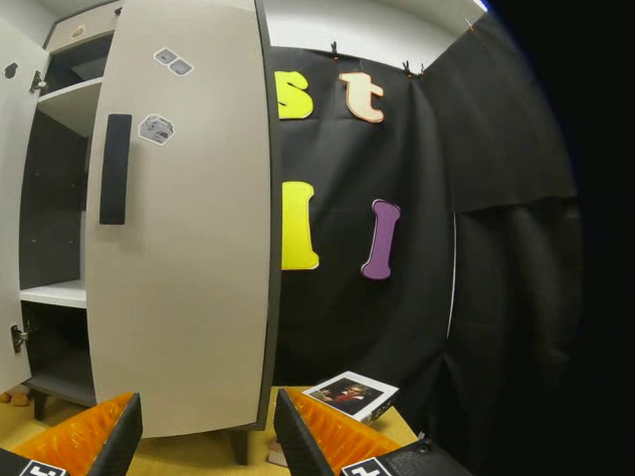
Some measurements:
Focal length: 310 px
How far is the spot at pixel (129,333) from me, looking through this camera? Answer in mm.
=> Roughly 278 mm.
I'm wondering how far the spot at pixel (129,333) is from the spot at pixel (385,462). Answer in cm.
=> My estimate is 32.2 cm.
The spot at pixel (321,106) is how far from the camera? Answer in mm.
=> The depth is 966 mm.
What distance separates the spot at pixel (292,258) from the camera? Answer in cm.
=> 88.4 cm.
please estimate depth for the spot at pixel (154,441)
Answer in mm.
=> That's 364 mm.
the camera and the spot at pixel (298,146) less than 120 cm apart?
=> Yes.
